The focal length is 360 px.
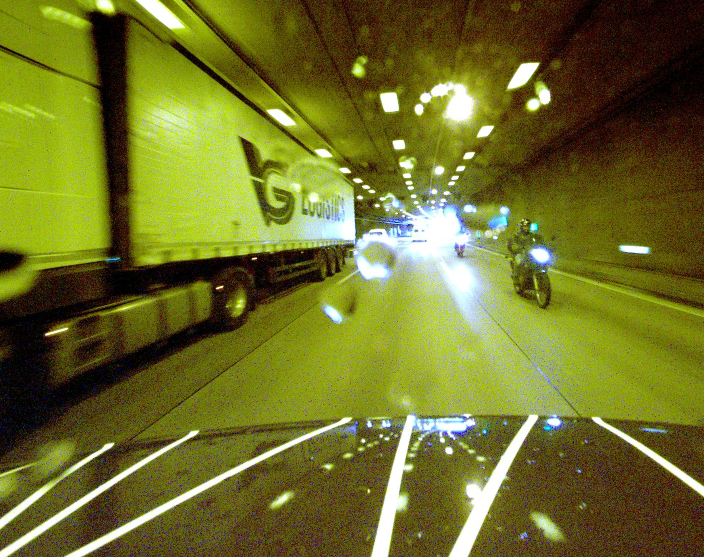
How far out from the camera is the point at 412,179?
23739mm

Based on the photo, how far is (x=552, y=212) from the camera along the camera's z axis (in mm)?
15098

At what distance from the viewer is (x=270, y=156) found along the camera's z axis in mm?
7537

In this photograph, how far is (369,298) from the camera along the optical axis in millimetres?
9190

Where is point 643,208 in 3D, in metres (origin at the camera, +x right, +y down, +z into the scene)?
(7.98, -1.83, 8.54)

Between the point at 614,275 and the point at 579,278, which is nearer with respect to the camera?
the point at 614,275

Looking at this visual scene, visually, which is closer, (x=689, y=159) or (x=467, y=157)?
(x=689, y=159)

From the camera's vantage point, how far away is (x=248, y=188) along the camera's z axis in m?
6.69

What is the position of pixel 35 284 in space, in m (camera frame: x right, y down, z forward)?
(-2.37, 0.02, 3.26)

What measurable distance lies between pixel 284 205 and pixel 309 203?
193 cm

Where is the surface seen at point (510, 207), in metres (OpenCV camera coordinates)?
(10.78, -4.69, 22.63)

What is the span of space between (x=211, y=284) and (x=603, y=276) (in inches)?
396

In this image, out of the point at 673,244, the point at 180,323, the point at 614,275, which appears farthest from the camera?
the point at 614,275

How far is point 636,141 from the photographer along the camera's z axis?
8393 mm

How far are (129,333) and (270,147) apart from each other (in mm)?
4605

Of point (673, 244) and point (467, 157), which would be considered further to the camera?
point (467, 157)

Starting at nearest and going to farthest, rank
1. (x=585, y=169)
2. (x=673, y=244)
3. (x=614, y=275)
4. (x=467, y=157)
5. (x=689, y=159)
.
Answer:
(x=689, y=159)
(x=673, y=244)
(x=614, y=275)
(x=585, y=169)
(x=467, y=157)

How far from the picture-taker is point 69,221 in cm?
354

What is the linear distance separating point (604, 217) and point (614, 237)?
857 mm

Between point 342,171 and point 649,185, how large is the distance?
1348 cm

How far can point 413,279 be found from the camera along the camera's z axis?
1213 centimetres

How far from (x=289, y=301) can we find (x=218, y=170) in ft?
14.4

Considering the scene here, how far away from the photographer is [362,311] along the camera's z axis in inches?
307
